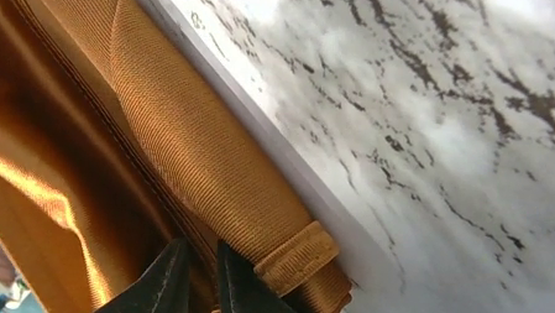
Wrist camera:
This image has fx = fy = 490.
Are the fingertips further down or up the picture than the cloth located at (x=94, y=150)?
The fingertips are further down in the picture.
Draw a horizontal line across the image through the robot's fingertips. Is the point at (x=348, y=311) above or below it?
In the image, the point at (x=348, y=311) is below the robot's fingertips.
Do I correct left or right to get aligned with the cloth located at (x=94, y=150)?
That's left.
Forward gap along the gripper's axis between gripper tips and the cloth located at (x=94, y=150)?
The cloth located at (x=94, y=150) is 2.2 centimeters ahead.
